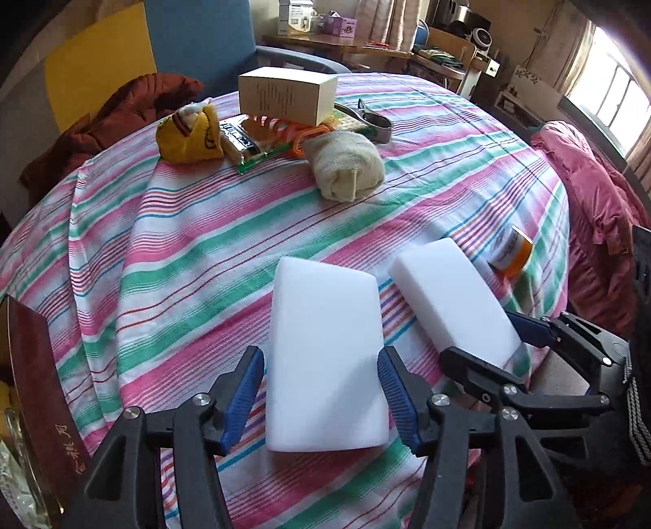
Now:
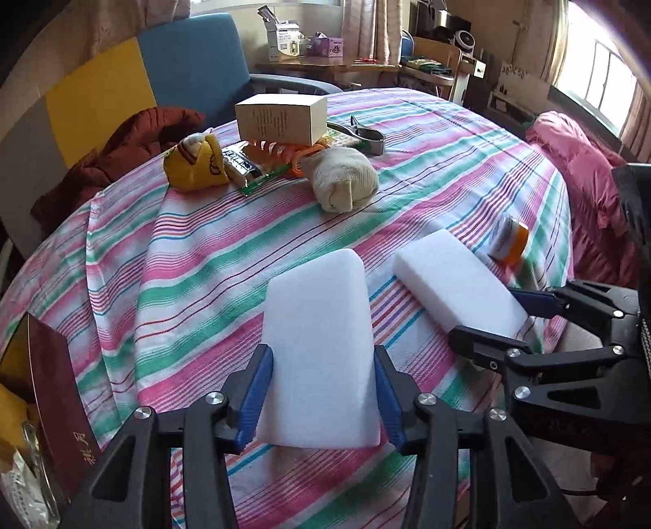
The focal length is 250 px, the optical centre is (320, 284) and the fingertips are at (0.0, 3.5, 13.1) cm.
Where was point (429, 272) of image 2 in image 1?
[429, 283]
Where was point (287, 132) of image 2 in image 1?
[291, 109]
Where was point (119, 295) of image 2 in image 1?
[101, 275]
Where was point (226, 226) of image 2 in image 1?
[218, 206]
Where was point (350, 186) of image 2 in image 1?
[355, 175]
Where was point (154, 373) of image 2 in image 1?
[136, 367]
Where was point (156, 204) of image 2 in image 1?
[145, 176]
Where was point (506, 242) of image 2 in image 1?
[509, 253]
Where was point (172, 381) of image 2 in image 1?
[154, 375]
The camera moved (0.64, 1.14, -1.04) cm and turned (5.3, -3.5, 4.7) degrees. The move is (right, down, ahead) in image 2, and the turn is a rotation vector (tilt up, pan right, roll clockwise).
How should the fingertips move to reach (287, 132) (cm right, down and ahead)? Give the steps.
Match in image 1: (291, 109)
Lens distortion: too large to triangulate
Depth ≈ 23.4 cm
Right of the camera ≈ -3.6 cm
Down from the camera ≈ -16.5 cm
From the fingertips = (right, down, depth) - fingertips = (-3.6, -16.5, 23.4) - (0.0, 3.5, 13.1) = (-3.6, -20.0, 10.3) cm
Is that point where the fingertips would close? no
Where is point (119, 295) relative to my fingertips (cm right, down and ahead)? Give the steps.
Match in image 1: (101, 275)
Lens distortion: noticeable, but triangulation still works here
Without the rotation = (101, 275) rotated by (-5.3, 3.5, -4.7) degrees = (127, 315)
Parallax in y = 315 - 295 = 20 px
Pixels from centre = 315 - 284 = 31 px
Depth = (focal length · move down - pixels from centre · move ahead) / parallax = (250 · 1.14 - 31 · (-1.04)) / 20 = (285 - (-32.24)) / 20 = 317.24 / 20 = 15.9 cm
Right of the camera ≈ -16.7 cm
Down from the camera ≈ 0.9 cm
From the fingertips = (right, down, depth) - fingertips = (-16.7, 0.9, 15.9) - (0.0, 3.5, 13.1) = (-16.7, -2.6, 2.8) cm
Is that point where the fingertips would close? no
